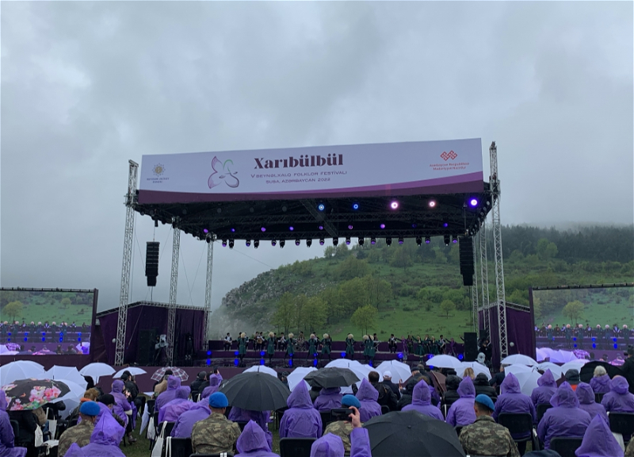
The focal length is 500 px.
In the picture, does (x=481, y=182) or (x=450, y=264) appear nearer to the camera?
(x=481, y=182)

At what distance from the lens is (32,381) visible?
563 centimetres

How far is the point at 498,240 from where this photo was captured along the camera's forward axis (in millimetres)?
15719

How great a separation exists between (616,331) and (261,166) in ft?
43.0

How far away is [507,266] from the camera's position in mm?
77438

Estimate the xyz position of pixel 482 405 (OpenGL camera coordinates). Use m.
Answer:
(1.26, -1.36, -3.86)

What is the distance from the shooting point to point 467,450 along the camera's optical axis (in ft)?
12.1

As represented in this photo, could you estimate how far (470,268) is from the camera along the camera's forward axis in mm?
18531

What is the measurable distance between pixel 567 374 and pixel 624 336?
40.8 feet

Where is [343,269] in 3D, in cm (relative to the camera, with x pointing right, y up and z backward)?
(410, -630, -7781)

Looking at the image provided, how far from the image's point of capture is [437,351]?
68.5ft

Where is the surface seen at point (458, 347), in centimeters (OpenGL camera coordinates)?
(633, -530, -2258)

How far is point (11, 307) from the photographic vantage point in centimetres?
1866

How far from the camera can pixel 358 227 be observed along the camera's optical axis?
67.7ft

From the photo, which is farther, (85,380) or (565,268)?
(565,268)

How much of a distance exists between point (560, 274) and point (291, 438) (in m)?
78.9

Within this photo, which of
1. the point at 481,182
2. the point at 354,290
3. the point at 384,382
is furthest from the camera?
the point at 354,290

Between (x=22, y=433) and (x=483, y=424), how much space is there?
15.2ft

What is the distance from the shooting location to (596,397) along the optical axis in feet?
24.8

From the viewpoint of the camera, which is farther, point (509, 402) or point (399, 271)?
point (399, 271)

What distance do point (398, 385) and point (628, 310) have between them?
12309 mm

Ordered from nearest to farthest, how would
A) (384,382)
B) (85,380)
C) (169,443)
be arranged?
(169,443) → (384,382) → (85,380)

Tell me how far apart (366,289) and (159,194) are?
171ft
